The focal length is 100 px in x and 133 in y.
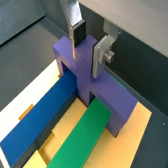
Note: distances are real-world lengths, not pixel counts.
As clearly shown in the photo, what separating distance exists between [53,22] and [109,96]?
0.372 meters

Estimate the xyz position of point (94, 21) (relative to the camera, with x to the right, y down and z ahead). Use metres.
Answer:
(0.032, -0.126, 0.273)

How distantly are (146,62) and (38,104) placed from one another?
0.240 meters

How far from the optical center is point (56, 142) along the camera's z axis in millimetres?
203

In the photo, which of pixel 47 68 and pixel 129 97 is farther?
pixel 47 68

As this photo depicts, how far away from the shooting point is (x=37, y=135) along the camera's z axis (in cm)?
16.0

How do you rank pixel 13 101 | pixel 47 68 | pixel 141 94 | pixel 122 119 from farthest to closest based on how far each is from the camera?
1. pixel 141 94
2. pixel 47 68
3. pixel 13 101
4. pixel 122 119

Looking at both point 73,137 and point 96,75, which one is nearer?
point 96,75

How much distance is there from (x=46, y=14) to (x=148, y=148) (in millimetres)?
483

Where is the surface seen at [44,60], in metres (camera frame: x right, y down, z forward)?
(-0.121, -0.057, 0.333)

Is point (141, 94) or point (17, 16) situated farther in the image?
point (17, 16)

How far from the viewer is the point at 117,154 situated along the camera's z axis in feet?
0.569

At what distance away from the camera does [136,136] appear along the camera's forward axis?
186 millimetres

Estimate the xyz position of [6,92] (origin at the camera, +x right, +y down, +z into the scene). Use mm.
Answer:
(-213, 17, 284)

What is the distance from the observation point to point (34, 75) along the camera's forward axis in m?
0.309

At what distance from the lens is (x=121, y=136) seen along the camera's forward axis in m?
0.186

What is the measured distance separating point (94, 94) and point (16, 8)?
1.336 ft

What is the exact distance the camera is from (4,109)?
8.11 inches

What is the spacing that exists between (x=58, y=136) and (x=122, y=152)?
0.113 meters

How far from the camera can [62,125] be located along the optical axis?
0.193 meters

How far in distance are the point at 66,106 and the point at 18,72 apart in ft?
0.688

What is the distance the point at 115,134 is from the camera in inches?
6.93

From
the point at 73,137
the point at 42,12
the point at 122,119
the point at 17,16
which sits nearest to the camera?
the point at 122,119
